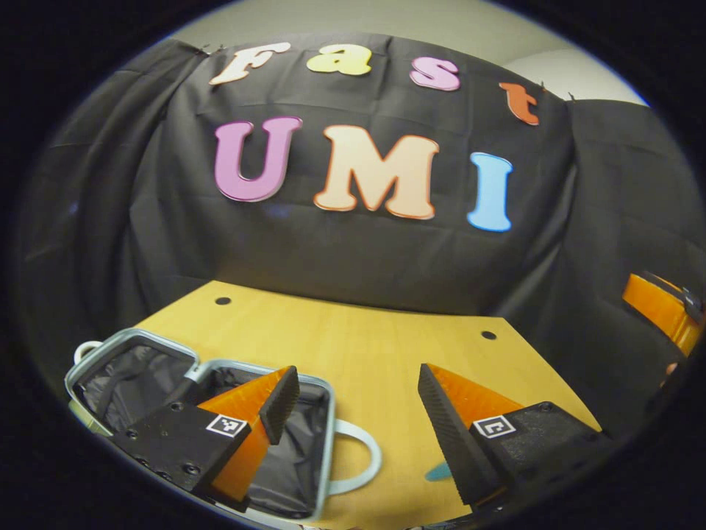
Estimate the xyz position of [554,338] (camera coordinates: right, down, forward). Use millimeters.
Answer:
(746, 309, 593)

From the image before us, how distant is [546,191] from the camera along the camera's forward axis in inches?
22.90

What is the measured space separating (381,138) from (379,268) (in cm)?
44.3

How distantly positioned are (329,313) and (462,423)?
1.988 ft

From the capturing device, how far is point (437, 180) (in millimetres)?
614

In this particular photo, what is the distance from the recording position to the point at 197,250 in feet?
2.348

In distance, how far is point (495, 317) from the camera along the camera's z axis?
0.713 m

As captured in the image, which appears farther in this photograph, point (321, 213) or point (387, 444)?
point (321, 213)

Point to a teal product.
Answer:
(439, 472)

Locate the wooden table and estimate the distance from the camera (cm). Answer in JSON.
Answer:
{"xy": [362, 347], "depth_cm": 51.5}

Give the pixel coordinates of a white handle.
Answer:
(357,456)

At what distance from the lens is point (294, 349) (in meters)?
0.478

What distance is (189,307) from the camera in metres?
0.552

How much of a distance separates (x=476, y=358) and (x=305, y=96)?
960 millimetres

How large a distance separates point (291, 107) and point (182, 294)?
2.853ft

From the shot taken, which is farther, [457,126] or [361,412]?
[457,126]

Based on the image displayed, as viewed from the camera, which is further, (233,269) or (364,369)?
(233,269)

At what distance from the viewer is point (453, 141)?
573 mm

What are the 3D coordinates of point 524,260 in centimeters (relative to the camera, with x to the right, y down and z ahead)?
(60.2, -2.3, 66.8)

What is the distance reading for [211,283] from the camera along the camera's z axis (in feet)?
2.415

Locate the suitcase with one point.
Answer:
(112,367)
